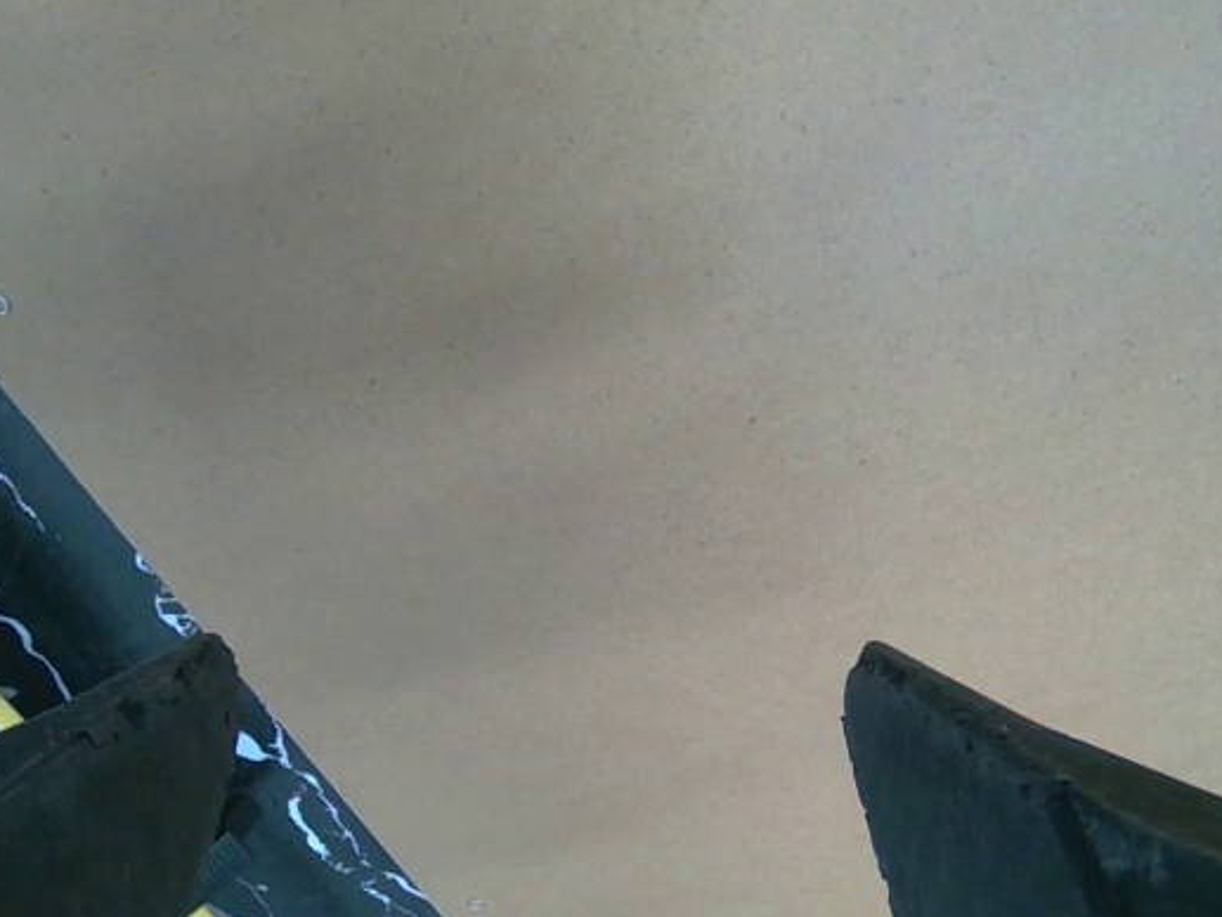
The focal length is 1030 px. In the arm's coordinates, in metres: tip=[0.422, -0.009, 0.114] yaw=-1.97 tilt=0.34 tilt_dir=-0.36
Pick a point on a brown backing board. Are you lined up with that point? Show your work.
Brown backing board: pixel (644, 327)
Going straight down, the gripper lands at: (547, 405)
Gap right in the picture: about 0.020 m
Gap up in the picture: about 0.019 m
Picture right, in the arm's axes = (cos(yaw), sin(yaw)) = (cos(-1.97), sin(-1.97)) = (-0.389, -0.921)
Picture up, in the arm's axes = (-sin(yaw), cos(yaw)) = (0.921, -0.389)
Move = gap right * picture right + gap up * picture up = 0.020 * (-0.389, -0.921) + 0.019 * (0.921, -0.389) = (0.010, -0.026) m
Goal = tip + move = (0.422, -0.009) + (0.010, -0.026) = (0.432, -0.035) m
Length of the move = sqrt(0.010^2 + (-0.026)^2) = 0.028 m
Lined up (within 0.02 m)? 0.028 >= 0.02, so no
